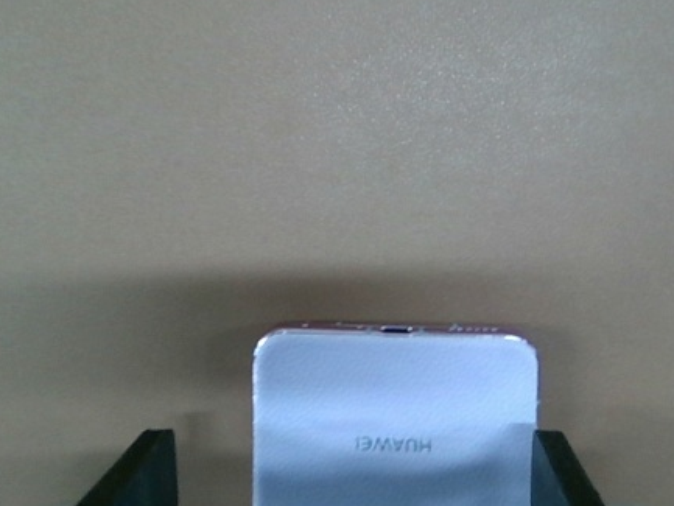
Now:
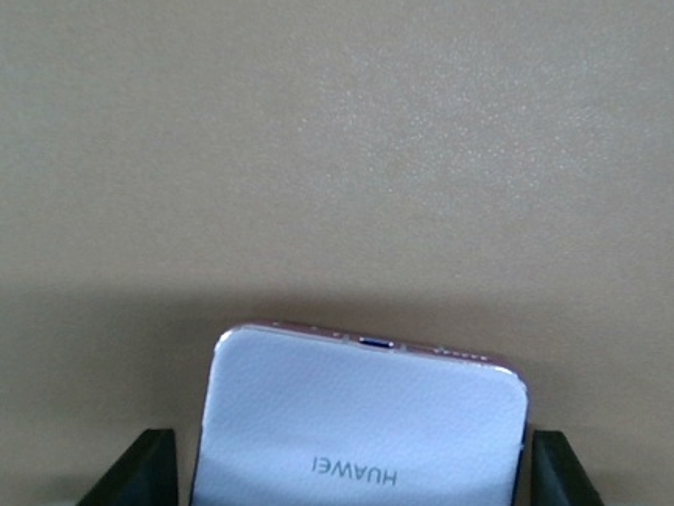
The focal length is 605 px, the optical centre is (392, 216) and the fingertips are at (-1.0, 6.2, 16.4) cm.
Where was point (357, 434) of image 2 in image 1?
[391, 412]
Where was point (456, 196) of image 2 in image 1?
[449, 192]
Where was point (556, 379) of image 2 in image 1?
[560, 340]
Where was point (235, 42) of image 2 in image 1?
[229, 72]
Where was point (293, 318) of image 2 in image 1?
[317, 314]
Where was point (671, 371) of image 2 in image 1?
[661, 327]
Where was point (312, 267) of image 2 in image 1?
[327, 269]
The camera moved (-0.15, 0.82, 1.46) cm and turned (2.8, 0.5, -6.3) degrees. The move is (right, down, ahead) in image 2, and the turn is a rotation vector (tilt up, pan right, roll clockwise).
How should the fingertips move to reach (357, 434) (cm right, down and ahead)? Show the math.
Same point in image 1: (391, 412)
Lens distortion: small, but there's too little parallax to triangulate reliably
Depth ≈ 13.7 cm
Right of the camera = (x − centre x) × depth / focal length = (357 − 392) × 13.7 / 605 = -0.8 cm
Down from the camera = (y − centre y) × depth / focal length = (434 − 216) × 13.7 / 605 = 4.9 cm
Offset = (right, down, depth) − fingertips = (-0.8, 4.9, 13.7) − (-1.0, 6.2, 16.4) = (0.2, -1.3, -2.7) cm
Would closing now pinch that exact spot? maybe
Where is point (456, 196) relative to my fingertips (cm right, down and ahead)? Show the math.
Same point in image 1: (449, 192)
Lens distortion: small
Corrected for the turn = (449, 192) rotated by (-2.8, -0.5, 6.3) degrees = (444, 228)
Shift in y = 228 − 196 = 32 px
Pixels from centre = 228 − 216 = 12 px
Depth = (focal length × move down − pixels from centre × move ahead) / shift = (605 × 0.82 − 12 × 1.46) / 32 = (496.1 − 17.52) / 32 = 478.58 / 32 = 15.0 cm
Right of the camera = (x − centre x) × depth / focal length = (456 − 392) × 15.0 / 605 = 1.6 cm
Down from the camera = (y − centre y) × depth / focal length = (196 − 216) × 15.0 / 605 = -0.5 cm
Offset = (right, down, depth) − fingertips = (1.6, -0.5, 15.0) − (-1.0, 6.2, 16.4) = (2.6, -6.7, -1.4) cm
Would closing now pinch that exact spot? no
